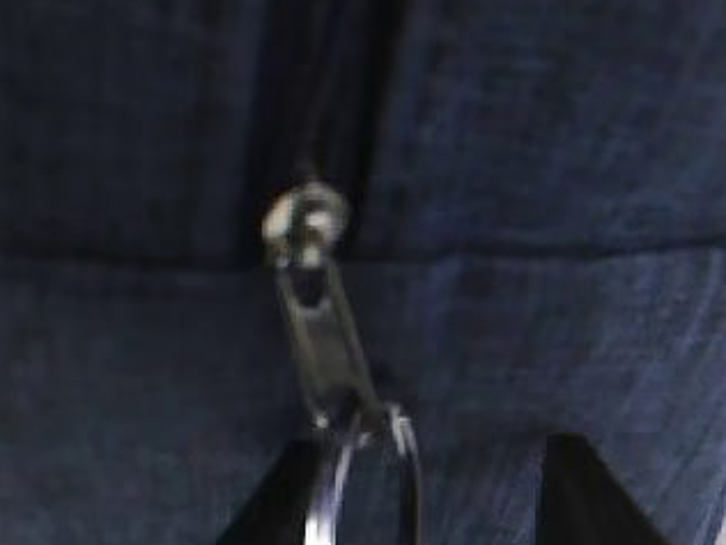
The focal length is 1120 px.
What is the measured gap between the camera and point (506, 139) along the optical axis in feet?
0.302

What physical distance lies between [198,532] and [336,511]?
1.39 inches

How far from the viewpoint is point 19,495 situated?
0.130 metres

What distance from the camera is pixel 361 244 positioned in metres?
0.098

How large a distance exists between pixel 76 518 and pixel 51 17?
0.234 ft

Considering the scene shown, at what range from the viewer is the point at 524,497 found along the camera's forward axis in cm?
14.2

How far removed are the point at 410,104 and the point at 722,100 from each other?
2.7cm

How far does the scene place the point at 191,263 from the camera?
0.100 metres

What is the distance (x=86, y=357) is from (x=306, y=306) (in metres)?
0.024

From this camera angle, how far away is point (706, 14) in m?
0.086

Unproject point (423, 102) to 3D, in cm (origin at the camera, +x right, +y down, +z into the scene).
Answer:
(0.5, -1.3, 8.8)

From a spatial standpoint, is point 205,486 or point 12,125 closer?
point 12,125

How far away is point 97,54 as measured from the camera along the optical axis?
0.084m

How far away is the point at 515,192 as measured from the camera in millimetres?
97

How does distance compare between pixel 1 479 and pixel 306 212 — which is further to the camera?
pixel 1 479

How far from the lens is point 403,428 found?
4.79 inches

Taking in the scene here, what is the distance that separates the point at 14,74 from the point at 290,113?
20 mm

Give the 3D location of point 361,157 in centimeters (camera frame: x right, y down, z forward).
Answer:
(0.0, -0.9, 9.3)

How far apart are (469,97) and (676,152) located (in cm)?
2.1

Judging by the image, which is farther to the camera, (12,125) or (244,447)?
(244,447)

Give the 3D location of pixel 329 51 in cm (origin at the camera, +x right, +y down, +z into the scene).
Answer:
(-0.2, -1.7, 8.6)
